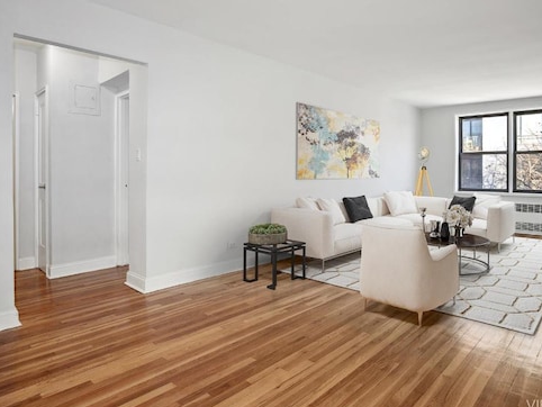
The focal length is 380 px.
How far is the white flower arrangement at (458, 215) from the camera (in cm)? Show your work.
Edge pixels: (444, 216), (472, 216)
True span ≈ 31.4 cm
Span in pixels = 472 - 444 = 28 px
Distance from the camera = focal length · true span / span in pixels = 380 · 31.4 / 28 = 426.1 cm
